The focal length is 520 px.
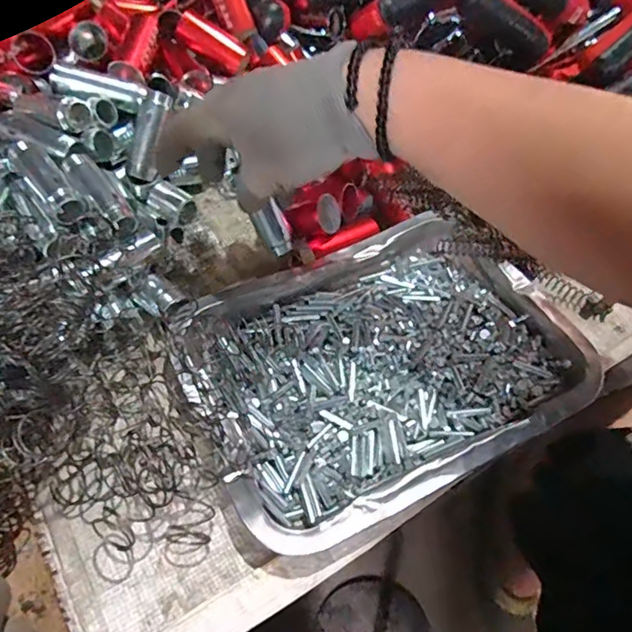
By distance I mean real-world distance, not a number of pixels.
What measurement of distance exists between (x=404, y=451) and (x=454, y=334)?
96 mm

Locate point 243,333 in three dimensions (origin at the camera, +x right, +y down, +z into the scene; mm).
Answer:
(-52, 12, 372)

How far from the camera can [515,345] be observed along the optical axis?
1.213 ft

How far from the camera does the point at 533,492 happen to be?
1.651 ft

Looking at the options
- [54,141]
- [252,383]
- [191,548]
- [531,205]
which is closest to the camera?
[531,205]

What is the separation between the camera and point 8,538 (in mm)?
296

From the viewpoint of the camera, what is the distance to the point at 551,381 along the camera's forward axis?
354 mm

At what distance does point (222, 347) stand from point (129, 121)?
21.8 cm

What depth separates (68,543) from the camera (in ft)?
0.962

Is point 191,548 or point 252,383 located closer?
point 191,548

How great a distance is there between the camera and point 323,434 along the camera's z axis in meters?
0.331

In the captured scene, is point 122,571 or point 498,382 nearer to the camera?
point 122,571

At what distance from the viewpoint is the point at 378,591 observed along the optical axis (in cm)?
80.2

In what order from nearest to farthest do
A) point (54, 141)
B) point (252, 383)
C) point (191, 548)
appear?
point (191, 548) → point (252, 383) → point (54, 141)

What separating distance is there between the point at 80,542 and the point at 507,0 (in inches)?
23.59

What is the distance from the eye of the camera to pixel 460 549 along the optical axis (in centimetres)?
87.2

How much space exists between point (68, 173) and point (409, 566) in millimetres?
750

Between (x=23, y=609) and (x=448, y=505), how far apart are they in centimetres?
76.3

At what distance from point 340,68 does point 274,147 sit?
6.2cm

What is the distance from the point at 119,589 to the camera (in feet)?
0.927

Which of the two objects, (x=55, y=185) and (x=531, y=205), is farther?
(x=55, y=185)

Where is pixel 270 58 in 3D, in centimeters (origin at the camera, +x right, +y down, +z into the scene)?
(-4.2, -24.1, 49.0)

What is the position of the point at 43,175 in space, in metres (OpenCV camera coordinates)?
(-0.187, -0.096, 0.358)
